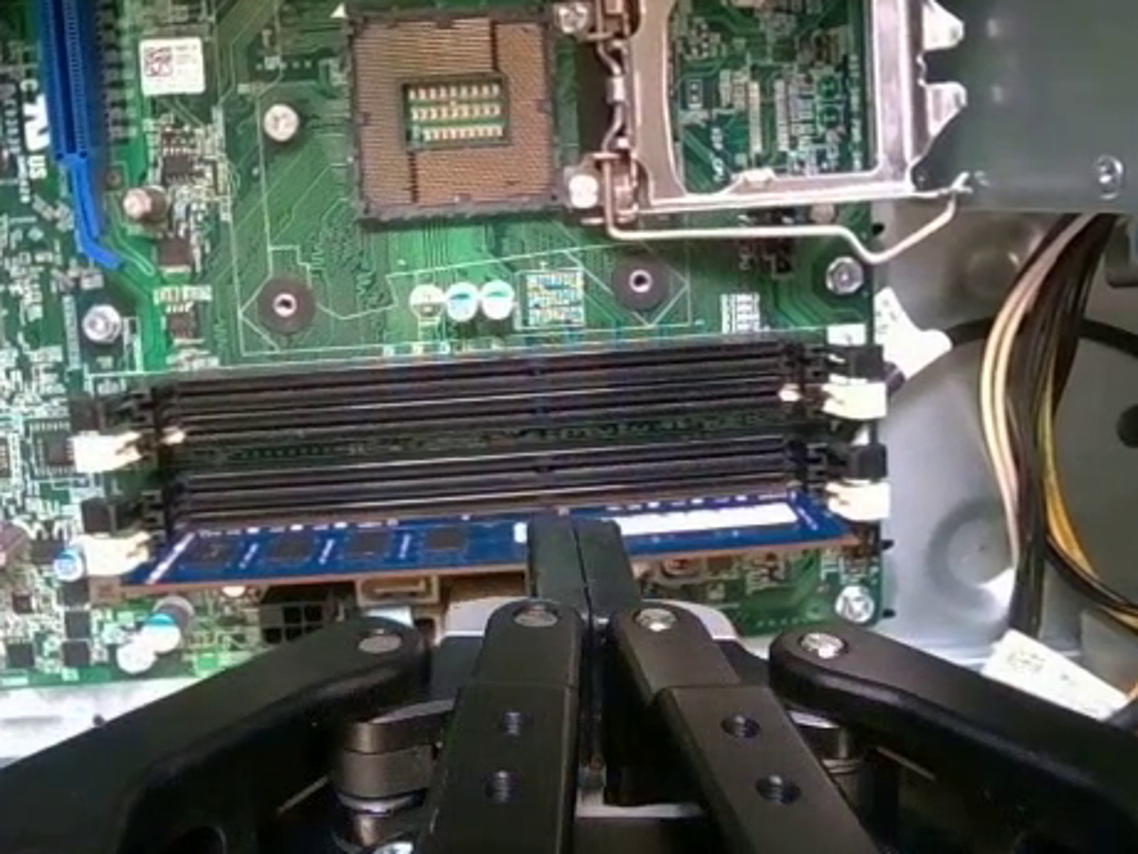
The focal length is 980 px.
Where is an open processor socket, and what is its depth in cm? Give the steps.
Position in the image: (456, 112)
Edge pixels: (448, 13), (459, 213)
Apparent size = √((459 − 448)² + (213 − 13)²) = 200 px
Actual size ≈ 4.1 cm
Depth = focal length × actual size / apparent size = 980 × 4.1 / 200 = 20.1 cm
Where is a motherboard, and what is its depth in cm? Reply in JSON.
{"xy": [11, 300], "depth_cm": 20.6}
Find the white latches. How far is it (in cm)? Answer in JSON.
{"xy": [854, 498], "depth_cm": 19.4}
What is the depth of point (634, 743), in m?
0.104
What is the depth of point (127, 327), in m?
0.206
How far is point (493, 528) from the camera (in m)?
0.196
